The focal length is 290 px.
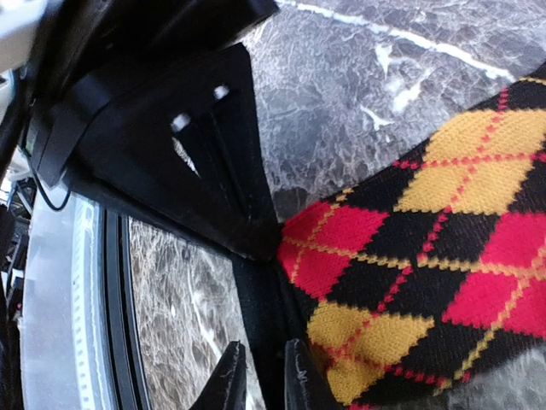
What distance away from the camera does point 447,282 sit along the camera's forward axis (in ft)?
0.239

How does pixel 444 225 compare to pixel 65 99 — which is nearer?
pixel 65 99

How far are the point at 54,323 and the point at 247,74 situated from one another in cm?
35.9

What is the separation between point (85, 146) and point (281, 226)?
3.25 inches

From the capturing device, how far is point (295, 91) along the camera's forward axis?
5.64 inches

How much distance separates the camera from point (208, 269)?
0.142 m

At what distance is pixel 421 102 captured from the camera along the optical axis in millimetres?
99

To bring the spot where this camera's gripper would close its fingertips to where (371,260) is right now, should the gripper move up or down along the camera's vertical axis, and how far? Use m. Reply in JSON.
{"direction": "up", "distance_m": 0.034}

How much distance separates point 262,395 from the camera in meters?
0.093

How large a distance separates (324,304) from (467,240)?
0.170 feet

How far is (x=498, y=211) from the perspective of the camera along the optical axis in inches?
2.68

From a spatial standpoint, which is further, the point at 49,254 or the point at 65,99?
the point at 49,254

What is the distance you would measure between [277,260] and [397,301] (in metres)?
0.049

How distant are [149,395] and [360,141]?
17.9 centimetres

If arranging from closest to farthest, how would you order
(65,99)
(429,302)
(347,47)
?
1. (65,99)
2. (429,302)
3. (347,47)

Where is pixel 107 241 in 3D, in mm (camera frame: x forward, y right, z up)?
(226, -135, -31)

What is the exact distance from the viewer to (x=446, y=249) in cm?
7.6

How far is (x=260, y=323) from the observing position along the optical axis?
105 millimetres

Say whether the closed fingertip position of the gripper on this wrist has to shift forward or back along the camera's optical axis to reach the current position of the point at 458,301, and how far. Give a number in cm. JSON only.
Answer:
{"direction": "back", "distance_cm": 2.5}

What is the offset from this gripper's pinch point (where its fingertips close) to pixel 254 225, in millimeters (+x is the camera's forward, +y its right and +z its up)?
(9, -4, 45)

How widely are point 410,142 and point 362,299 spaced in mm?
60

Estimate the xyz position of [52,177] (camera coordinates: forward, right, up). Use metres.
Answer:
(0.076, -0.068, 0.009)

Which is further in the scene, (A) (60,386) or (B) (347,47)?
(A) (60,386)

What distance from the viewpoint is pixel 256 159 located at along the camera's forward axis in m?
0.104

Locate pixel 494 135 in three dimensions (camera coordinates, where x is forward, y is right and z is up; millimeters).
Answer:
(73, 75, 23)

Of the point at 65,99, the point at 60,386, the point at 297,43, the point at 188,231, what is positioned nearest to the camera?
the point at 65,99

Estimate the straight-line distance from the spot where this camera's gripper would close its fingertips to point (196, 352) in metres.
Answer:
0.054
